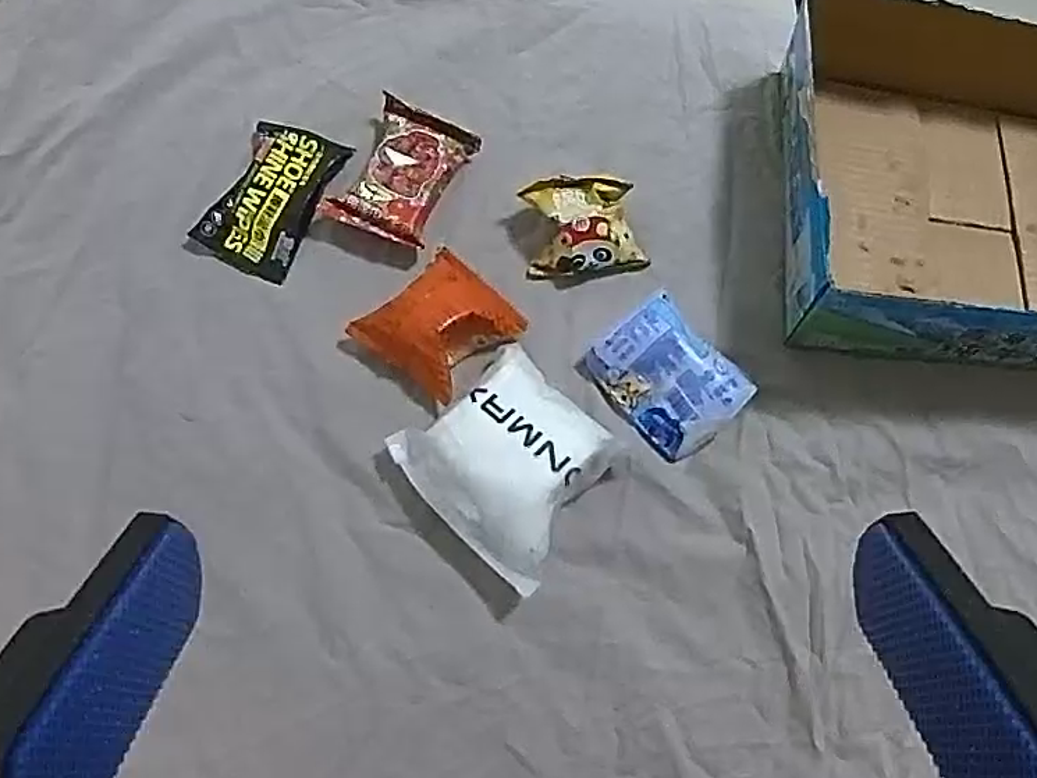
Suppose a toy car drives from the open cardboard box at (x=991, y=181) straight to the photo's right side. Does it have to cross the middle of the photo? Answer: no
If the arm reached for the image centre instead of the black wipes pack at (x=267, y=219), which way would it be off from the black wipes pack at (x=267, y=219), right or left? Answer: right
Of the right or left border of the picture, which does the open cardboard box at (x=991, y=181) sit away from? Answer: left
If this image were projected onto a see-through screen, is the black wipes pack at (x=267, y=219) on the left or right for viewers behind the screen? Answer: right
